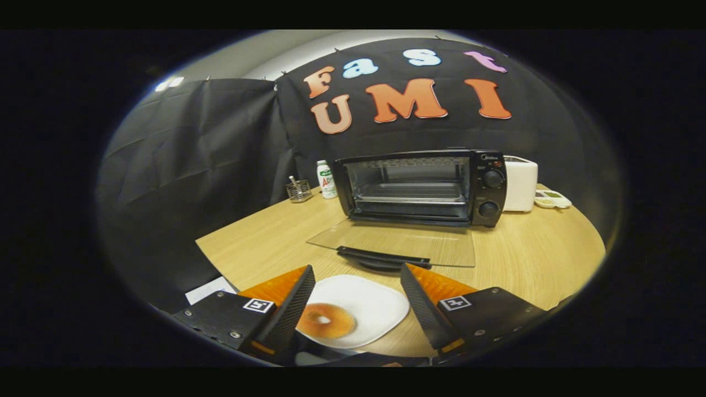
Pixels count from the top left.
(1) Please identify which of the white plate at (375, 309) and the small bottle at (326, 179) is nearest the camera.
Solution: white plate
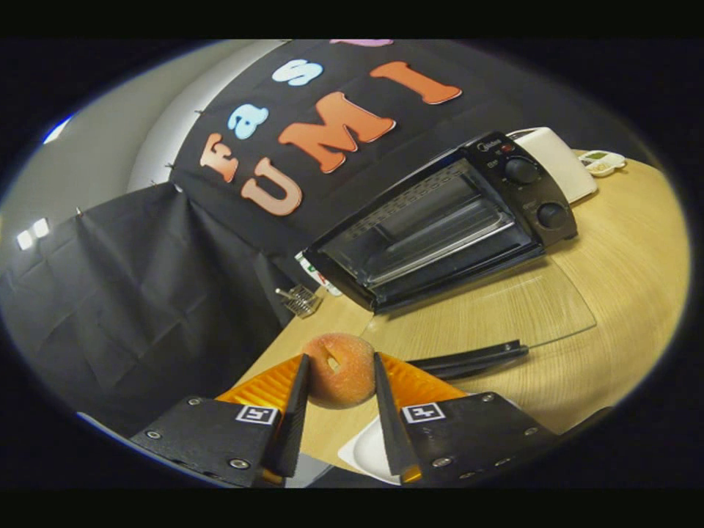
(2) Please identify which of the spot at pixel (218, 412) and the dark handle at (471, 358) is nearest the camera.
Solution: spot at pixel (218, 412)
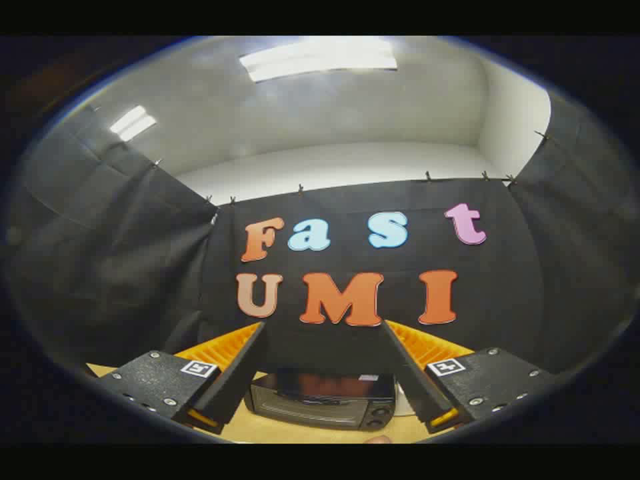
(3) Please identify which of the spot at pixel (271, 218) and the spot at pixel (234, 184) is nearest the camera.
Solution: spot at pixel (271, 218)
